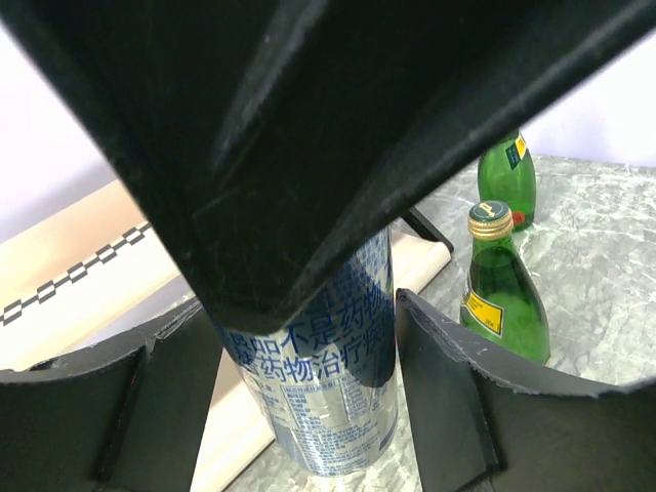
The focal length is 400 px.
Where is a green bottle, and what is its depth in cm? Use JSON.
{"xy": [506, 169], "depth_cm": 47.3}
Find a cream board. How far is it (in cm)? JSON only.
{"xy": [48, 327], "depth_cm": 25.2}
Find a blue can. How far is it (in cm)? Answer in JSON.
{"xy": [320, 376], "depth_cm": 10.3}
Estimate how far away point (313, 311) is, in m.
0.087
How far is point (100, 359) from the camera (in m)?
0.080
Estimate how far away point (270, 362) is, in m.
0.098
